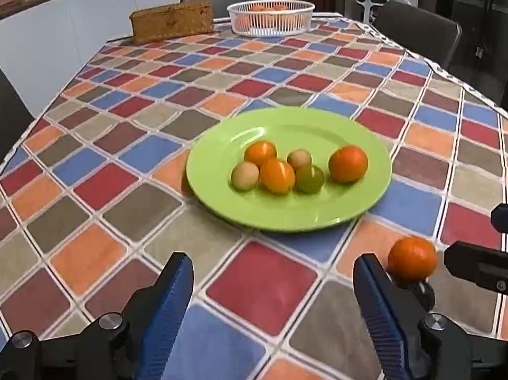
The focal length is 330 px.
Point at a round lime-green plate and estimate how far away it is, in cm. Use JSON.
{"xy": [292, 128], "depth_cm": 41.6}
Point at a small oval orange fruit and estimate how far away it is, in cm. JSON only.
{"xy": [348, 164], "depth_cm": 31.5}
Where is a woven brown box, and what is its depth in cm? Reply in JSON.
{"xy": [184, 19], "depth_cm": 87.5}
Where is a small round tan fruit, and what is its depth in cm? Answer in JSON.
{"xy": [245, 173], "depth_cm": 31.7}
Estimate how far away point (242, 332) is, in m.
0.214
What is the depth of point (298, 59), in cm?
67.6
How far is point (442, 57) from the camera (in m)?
0.655
